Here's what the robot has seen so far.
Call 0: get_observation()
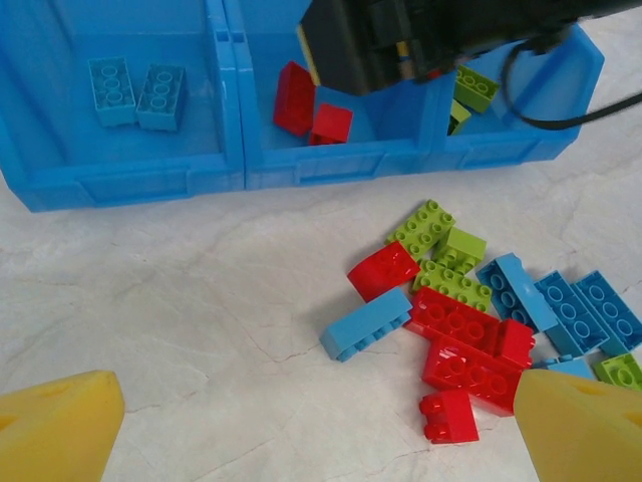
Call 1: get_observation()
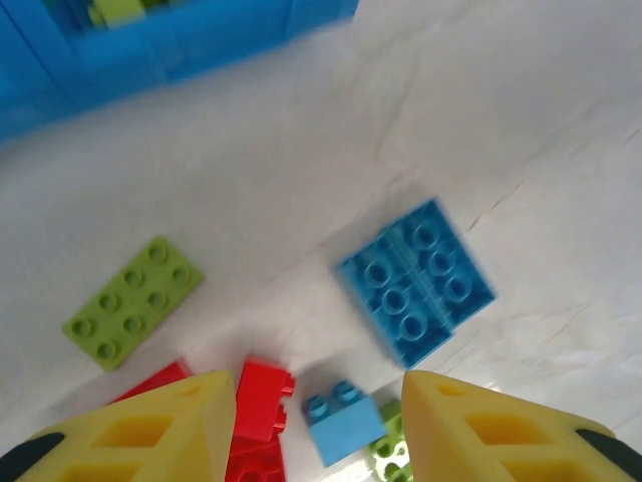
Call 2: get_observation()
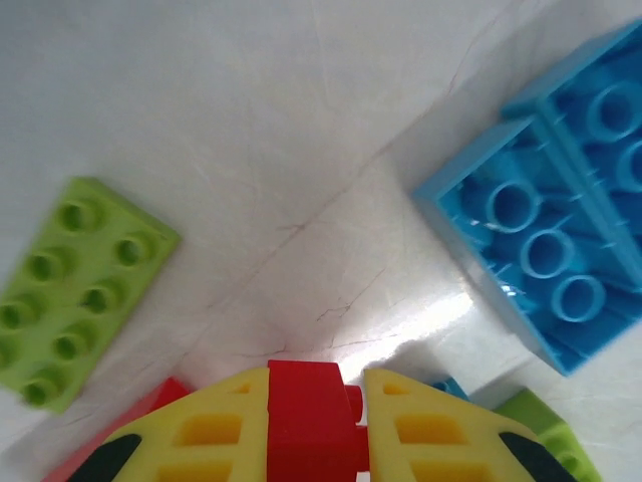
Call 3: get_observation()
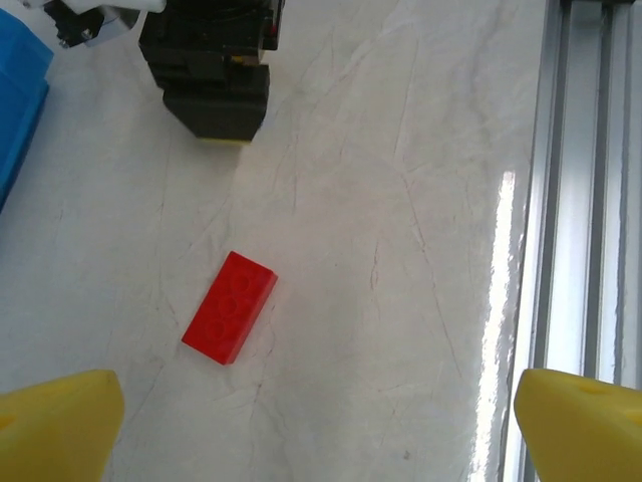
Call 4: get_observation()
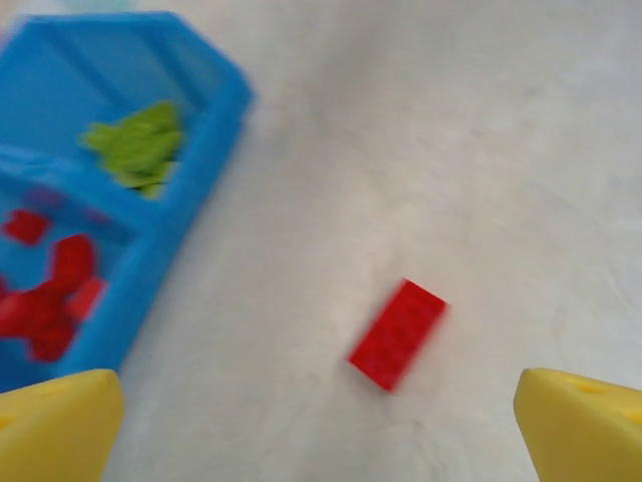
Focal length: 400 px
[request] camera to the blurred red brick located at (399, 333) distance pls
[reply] Approx. 23.9 cm
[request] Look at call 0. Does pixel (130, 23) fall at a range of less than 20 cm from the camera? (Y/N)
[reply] N
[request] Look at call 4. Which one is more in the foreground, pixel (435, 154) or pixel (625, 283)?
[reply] Pixel (625, 283)
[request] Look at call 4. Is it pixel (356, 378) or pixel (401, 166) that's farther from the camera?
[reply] Pixel (401, 166)
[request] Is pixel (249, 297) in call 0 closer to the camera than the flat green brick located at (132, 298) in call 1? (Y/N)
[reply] N
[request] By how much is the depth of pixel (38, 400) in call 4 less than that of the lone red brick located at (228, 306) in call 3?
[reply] 17.0 cm
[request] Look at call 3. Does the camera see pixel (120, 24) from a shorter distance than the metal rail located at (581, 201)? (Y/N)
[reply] Y
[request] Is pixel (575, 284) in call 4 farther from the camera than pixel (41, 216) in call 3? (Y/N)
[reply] N
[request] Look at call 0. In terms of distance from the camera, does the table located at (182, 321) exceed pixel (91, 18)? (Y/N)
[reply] N
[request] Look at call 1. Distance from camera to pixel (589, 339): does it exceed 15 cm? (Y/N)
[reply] Y
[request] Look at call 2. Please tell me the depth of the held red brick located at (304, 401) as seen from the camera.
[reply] Approx. 8.4 cm
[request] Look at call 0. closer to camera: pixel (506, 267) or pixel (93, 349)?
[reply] Pixel (93, 349)
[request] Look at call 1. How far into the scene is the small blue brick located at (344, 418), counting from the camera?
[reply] Approx. 17.7 cm
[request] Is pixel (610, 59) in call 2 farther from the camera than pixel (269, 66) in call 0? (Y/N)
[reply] N
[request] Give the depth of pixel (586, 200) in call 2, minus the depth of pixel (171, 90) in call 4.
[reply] -29.0 cm
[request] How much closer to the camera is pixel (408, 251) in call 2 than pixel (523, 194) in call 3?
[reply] 14.7 cm
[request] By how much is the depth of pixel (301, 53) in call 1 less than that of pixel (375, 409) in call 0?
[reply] 3.7 cm
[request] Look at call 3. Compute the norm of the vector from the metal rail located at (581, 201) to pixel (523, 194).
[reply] Approx. 3.8 cm
